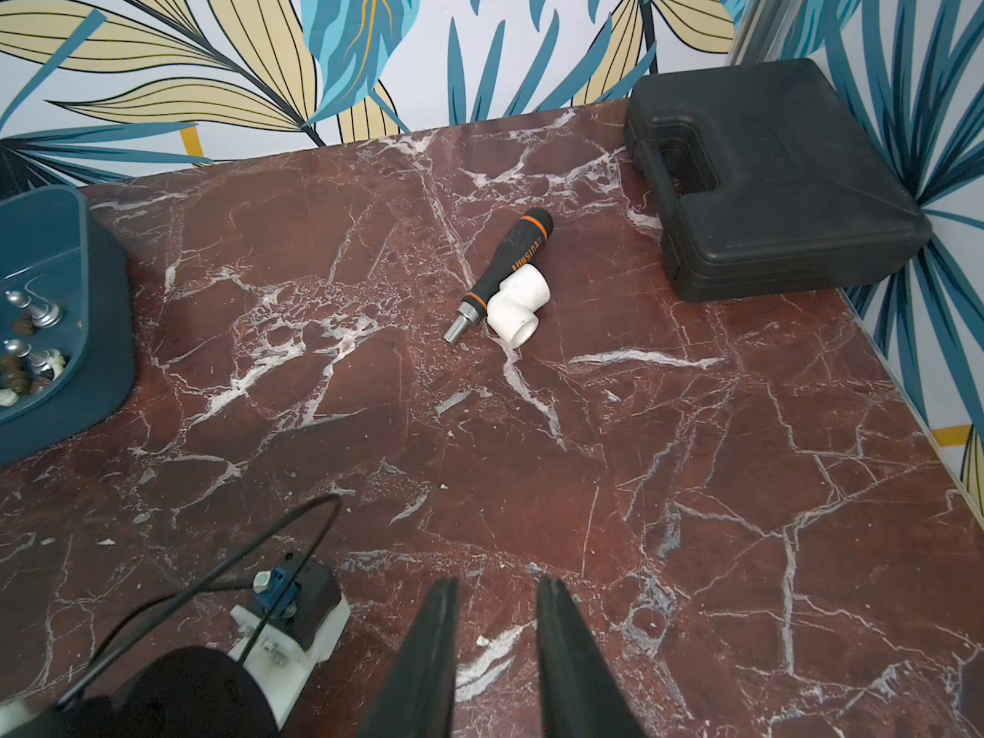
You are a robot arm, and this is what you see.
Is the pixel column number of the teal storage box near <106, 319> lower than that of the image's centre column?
Yes.
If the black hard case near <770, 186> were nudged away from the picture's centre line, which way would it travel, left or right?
Right.
